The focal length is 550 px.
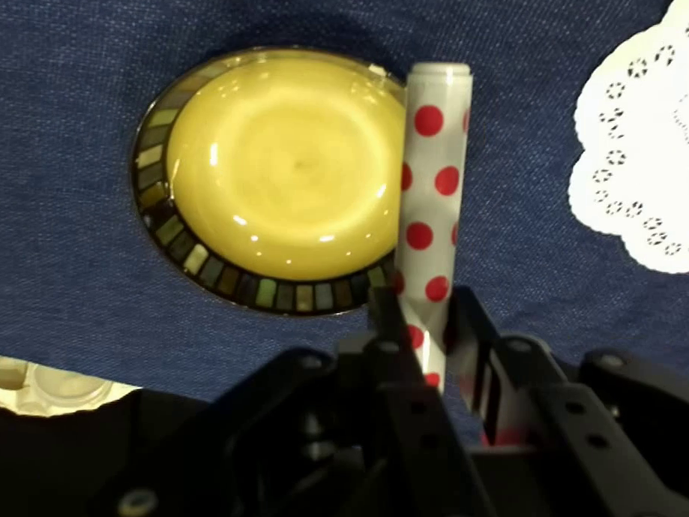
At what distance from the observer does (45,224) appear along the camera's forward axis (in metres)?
0.410

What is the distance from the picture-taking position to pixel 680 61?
339 mm

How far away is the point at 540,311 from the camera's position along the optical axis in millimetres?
474

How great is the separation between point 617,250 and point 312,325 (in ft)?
0.825

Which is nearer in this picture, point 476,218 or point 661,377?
point 661,377

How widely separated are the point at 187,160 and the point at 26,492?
59.7 cm

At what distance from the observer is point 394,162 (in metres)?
0.362

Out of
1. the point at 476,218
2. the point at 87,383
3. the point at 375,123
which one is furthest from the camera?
the point at 87,383

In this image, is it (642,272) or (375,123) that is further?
(642,272)

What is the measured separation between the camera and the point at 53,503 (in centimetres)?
71.2

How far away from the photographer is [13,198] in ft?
1.293

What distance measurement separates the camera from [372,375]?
0.117 m

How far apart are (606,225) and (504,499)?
1.236ft

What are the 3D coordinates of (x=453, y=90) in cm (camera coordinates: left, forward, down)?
(-2.8, 14.1, -4.2)

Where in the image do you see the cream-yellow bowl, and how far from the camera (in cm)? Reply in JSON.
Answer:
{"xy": [286, 172], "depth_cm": 37.0}

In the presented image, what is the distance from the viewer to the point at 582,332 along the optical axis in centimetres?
49.0

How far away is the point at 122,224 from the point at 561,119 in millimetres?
318

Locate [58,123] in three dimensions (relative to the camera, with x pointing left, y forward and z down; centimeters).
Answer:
(18.9, 35.7, -8.9)

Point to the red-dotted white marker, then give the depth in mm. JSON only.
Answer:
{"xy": [432, 201], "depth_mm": 150}
